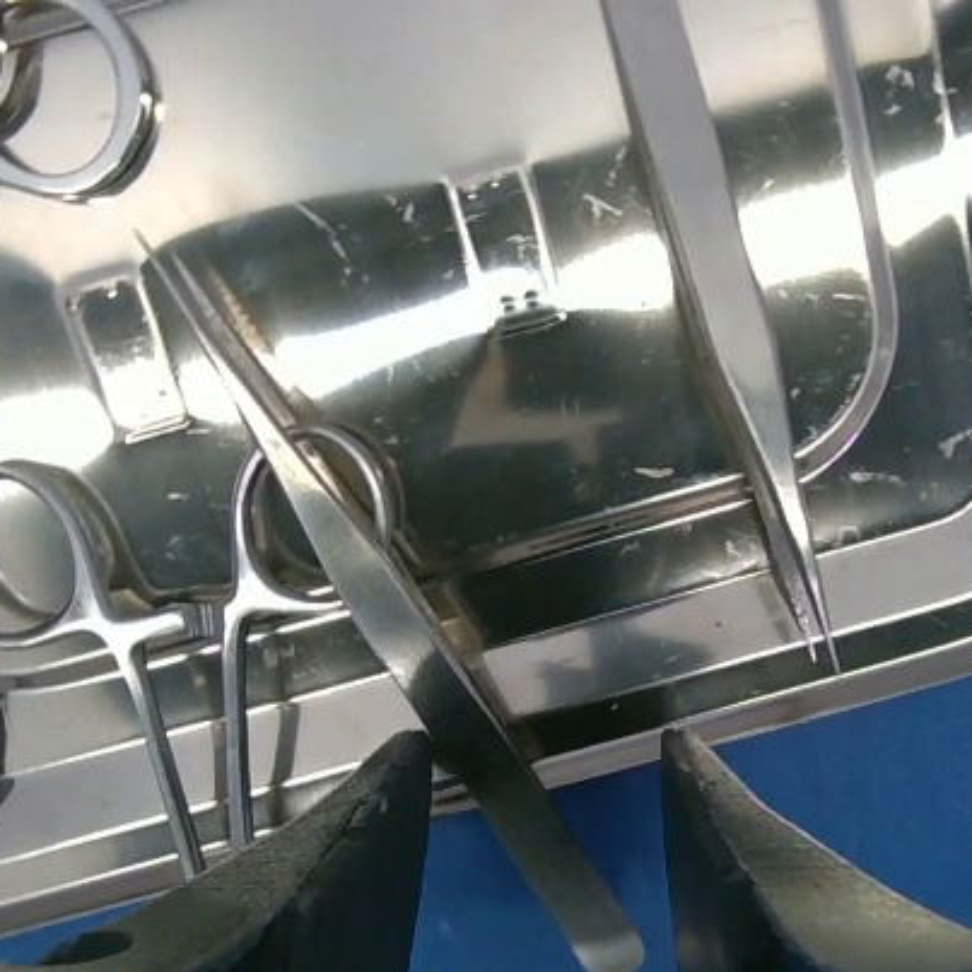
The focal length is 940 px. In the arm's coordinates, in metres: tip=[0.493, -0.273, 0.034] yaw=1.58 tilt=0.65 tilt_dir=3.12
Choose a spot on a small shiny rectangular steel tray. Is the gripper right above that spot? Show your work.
Small shiny rectangular steel tray: pixel (408, 186)
Going straight down, the gripper lands at: (548, 721)
Offset right in the image: about -0.021 m
Offset up in the image: about 0.084 m
Image right, in the arm's axes = (cos(yaw), sin(yaw)) = (cos(1.58), sin(1.58)) = (-0.009, 1.000)
Image up, in the arm's axes = (-sin(yaw), cos(yaw)) = (-1.000, -0.009)
Move = offset right * image right + offset up * image up = -0.021 * (-0.009, 1.000) + 0.084 * (-1.000, -0.009) = (-0.084, -0.022) m
New position = tip + move = (0.493, -0.273) + (-0.084, -0.022) = (0.409, -0.295) m
Distance to move = sqrt((-0.084)^2 + (-0.022)^2) = 0.087 m
Lined up (within 0.02 m)? 0.087 >= 0.02, so no
